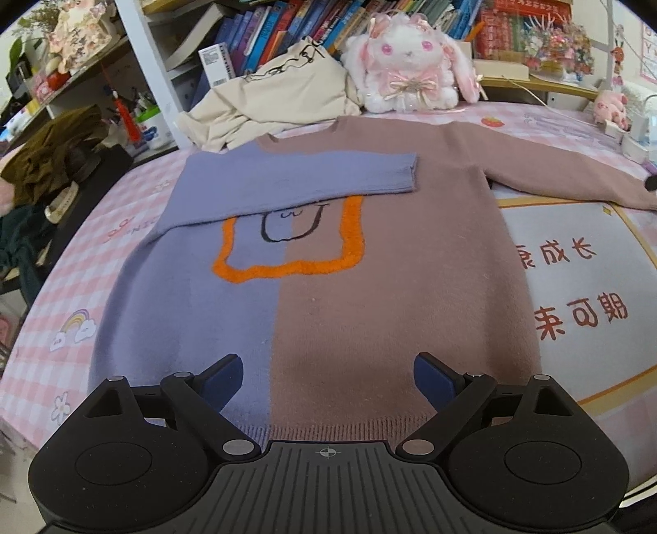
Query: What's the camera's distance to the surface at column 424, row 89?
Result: It's roughly 39.0 centimeters from the lens.
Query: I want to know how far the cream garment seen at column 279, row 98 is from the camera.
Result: Depth: 44.9 centimeters.
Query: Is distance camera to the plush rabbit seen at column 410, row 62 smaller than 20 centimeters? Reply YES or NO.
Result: NO.
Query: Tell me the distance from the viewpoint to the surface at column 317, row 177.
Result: Approximately 31.6 centimeters.
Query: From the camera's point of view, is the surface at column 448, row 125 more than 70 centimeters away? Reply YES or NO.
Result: NO.
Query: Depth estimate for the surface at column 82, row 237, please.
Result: 41.8 centimeters from the camera.
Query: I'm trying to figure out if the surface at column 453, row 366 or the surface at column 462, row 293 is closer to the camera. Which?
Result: That would be the surface at column 453, row 366.
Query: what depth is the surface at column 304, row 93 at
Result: I'd say 44.2 centimeters.
